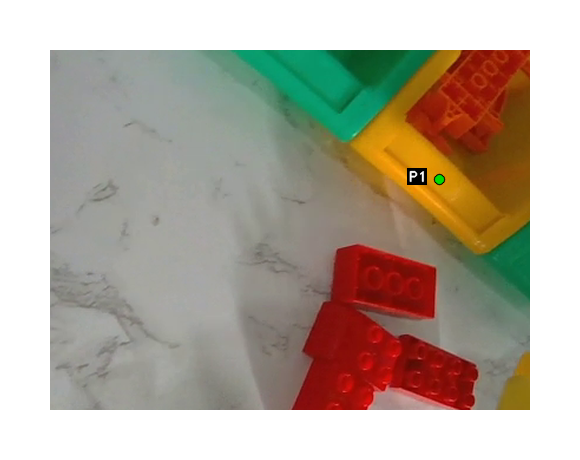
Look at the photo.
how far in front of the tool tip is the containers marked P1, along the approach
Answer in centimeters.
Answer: 18.6 centimeters.
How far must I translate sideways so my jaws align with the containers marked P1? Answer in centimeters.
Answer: Right by 9.9 centimeters.
